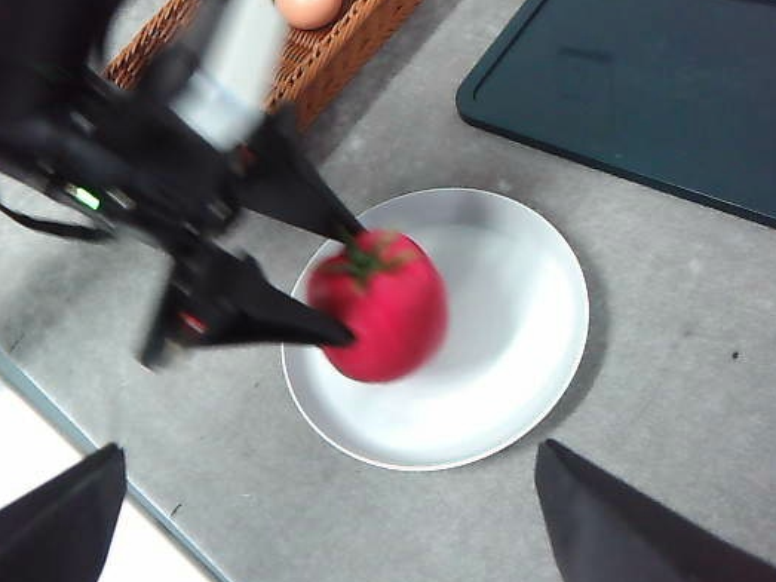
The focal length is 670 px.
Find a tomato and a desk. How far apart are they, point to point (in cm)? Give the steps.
Tomato: at (379, 306), depth ~ 31.6 cm
Desk: at (675, 438), depth ~ 33.6 cm
Offset across the image ~ 16.3 cm
Depth offset = 33.6 - 31.6 = 2.0 cm
Straight-line distance = sqrt(offset across the image**2 + depth offset**2) = sqrt(16.3**2 + 2.0**2) = 16.4 cm
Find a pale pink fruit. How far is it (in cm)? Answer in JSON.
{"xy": [309, 0], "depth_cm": 54.0}
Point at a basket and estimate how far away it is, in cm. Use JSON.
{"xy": [340, 37], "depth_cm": 47.8}
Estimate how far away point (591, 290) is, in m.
0.389
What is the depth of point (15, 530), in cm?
8.9
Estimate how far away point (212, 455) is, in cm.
43.3
